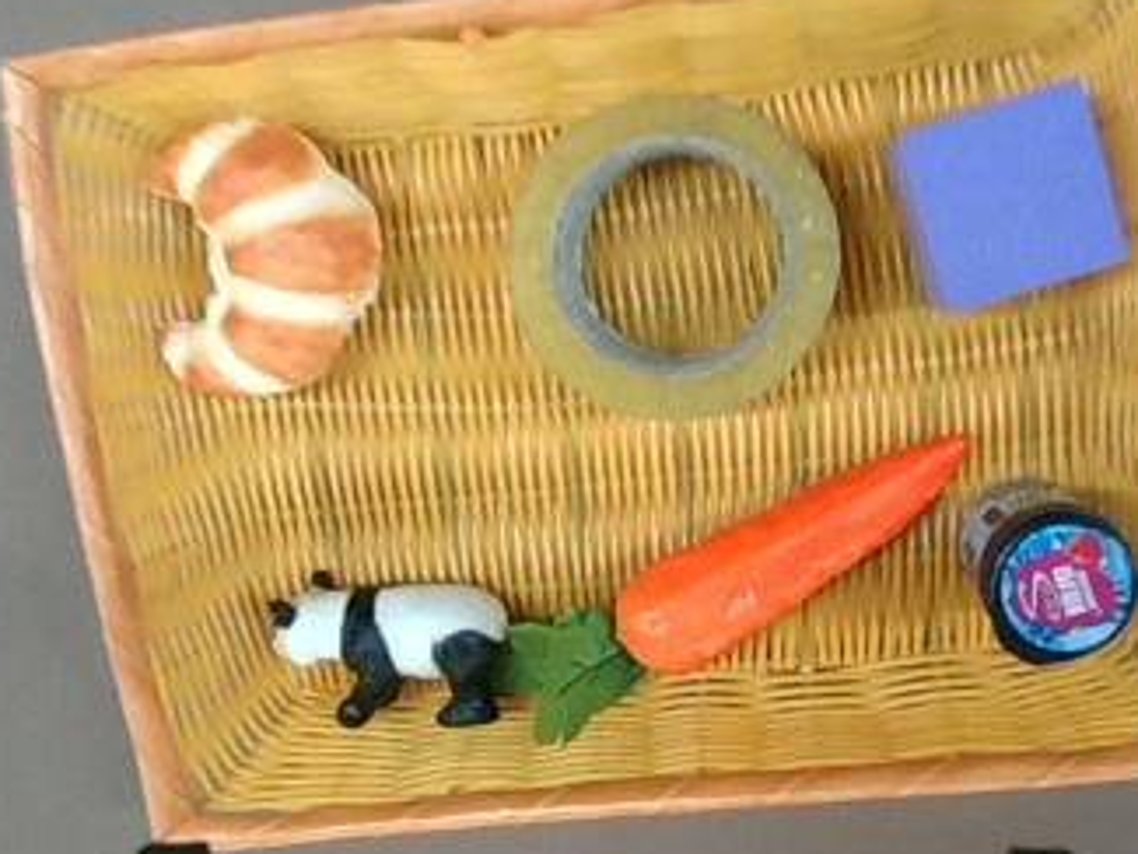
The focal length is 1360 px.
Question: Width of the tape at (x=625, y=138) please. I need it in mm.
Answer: Best guess: 111 millimeters.

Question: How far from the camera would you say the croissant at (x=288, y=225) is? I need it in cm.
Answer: Roughly 46.2 centimeters from the viewpoint.

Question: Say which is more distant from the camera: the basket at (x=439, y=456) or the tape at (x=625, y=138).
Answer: The basket is more distant.

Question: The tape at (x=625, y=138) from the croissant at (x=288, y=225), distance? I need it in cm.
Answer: About 11.9 centimeters.

